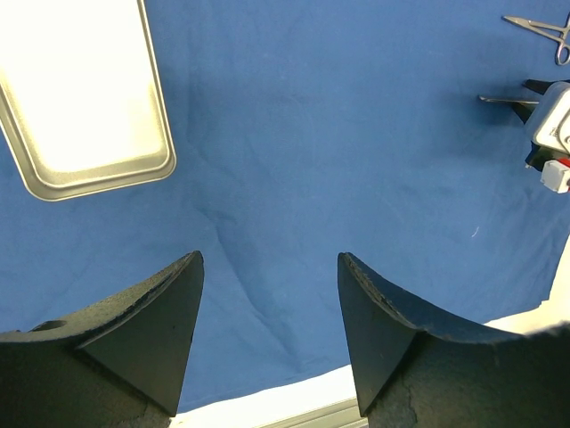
From the end effector fingertips to the small pale metal tray at column 84, row 120 it is 6.5 in.
